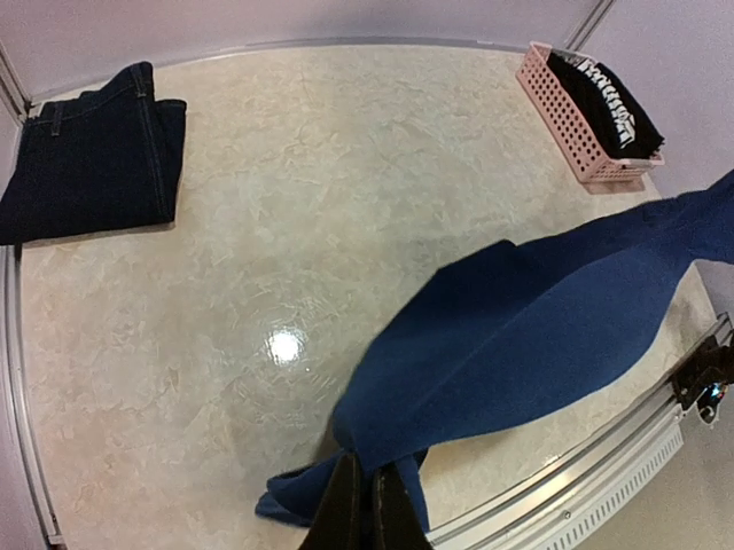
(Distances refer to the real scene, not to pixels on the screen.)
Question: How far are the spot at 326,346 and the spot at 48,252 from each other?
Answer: 35.3 cm

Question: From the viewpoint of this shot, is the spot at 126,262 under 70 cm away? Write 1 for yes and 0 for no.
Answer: 1

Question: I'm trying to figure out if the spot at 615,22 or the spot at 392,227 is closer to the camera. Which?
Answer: the spot at 392,227

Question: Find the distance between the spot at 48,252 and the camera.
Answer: 36.0 cm

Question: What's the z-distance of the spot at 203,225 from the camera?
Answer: 42.0 cm

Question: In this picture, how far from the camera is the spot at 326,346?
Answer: 39.9 cm

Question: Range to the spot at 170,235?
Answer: 40.6 cm

